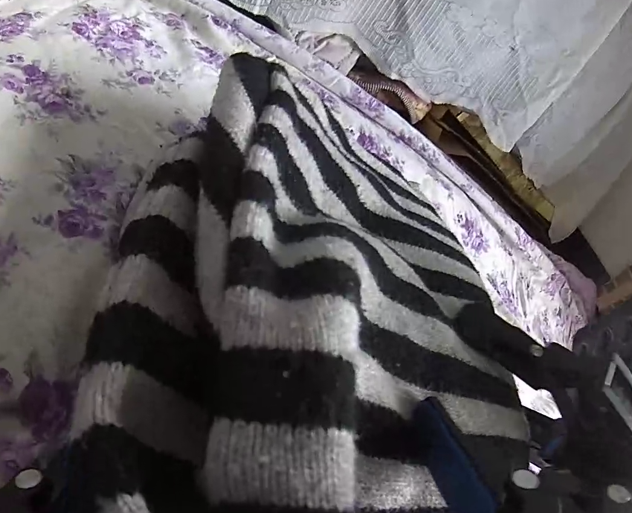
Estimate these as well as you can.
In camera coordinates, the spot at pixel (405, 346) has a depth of 0.12 meters.
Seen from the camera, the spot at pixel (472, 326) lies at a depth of 0.15 meters.
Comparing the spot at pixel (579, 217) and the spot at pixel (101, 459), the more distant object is the spot at pixel (579, 217).
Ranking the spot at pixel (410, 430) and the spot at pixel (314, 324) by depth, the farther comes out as the spot at pixel (410, 430).
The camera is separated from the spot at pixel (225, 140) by 0.11 meters.
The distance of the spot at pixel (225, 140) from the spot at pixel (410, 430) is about 0.10 meters.
